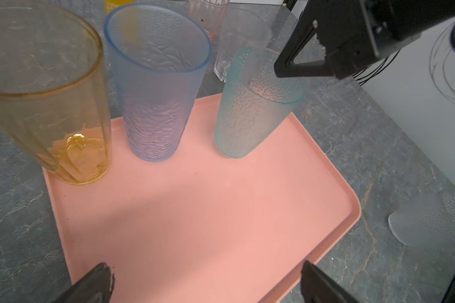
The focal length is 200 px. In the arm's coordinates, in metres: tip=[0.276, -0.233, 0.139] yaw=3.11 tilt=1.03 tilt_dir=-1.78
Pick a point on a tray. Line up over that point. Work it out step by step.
Tray: at (201, 218)
Spot straight below the gripper: (169, 279)
Offset right in the image: about 0.033 m
Offset up in the image: about 0.061 m
Image right, in the arm's axes = (cos(yaw), sin(yaw)) = (cos(3.11), sin(3.11)) = (-1.000, 0.032)
Image up, in the arm's axes = (-sin(yaw), cos(yaw)) = (-0.032, -1.000)
Move = offset right * image right + offset up * image up = 0.033 * (-1.000, 0.032) + 0.061 * (-0.032, -1.000) = (-0.035, -0.060) m
Target = tip + move = (0.276, -0.233) + (-0.035, -0.060) = (0.241, -0.293) m
Length of the move = sqrt((-0.035)^2 + (-0.060)^2) = 0.069 m
Lined up before moving (within 0.02 m)? 0.069 >= 0.02, so no
